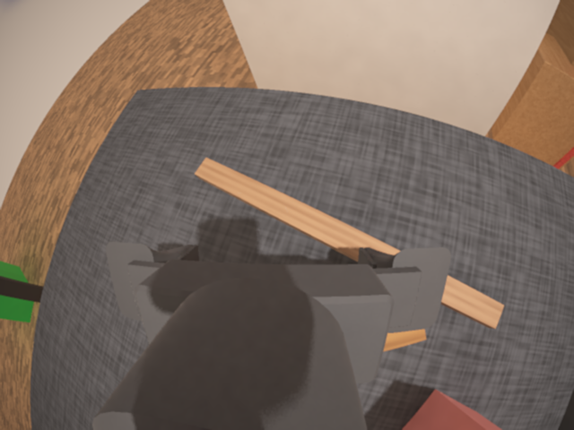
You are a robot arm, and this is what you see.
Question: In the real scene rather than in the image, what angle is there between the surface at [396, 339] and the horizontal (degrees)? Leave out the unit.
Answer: 0

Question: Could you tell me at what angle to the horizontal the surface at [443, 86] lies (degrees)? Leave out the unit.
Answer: 90

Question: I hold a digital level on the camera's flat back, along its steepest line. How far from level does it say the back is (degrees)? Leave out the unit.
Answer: 23

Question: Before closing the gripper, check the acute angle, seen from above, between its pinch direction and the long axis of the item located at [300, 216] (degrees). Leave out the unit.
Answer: 30

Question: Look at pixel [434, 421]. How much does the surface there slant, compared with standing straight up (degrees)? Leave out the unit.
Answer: 0

